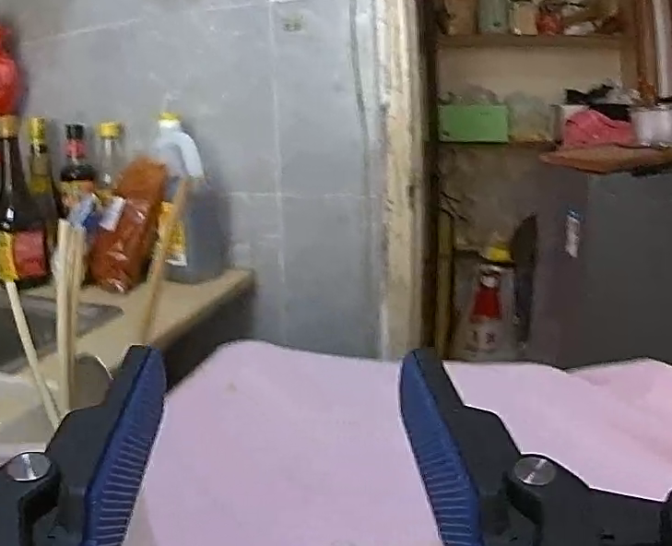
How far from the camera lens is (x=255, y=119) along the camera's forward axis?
32.87 inches

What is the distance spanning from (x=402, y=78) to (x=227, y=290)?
1.302ft

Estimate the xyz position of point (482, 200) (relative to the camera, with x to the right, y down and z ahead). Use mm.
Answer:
(556, -263, 2083)

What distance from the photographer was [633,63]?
176.4 cm

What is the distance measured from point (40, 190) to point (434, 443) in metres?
0.88

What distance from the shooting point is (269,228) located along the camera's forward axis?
875mm

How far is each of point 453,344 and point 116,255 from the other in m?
1.36

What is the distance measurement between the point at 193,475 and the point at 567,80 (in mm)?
1993

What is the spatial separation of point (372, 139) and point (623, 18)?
61.90 inches

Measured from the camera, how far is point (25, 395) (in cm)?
24.7

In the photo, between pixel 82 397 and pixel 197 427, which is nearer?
pixel 82 397

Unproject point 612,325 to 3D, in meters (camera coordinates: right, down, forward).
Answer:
(0.613, 0.127, 1.148)

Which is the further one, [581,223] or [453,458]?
[581,223]

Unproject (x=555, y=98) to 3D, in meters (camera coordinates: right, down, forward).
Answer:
(0.829, -0.624, 1.927)

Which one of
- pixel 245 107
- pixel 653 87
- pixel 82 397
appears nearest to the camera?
pixel 82 397

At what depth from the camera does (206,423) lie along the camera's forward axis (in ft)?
1.42

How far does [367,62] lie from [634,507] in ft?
2.56

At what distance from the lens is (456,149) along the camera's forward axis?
80.45 inches

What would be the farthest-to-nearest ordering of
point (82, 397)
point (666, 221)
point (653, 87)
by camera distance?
point (653, 87)
point (666, 221)
point (82, 397)

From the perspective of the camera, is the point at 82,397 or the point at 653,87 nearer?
the point at 82,397

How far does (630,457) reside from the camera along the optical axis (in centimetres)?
35.4

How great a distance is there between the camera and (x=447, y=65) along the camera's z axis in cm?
199.2

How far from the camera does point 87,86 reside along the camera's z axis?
88.6 cm
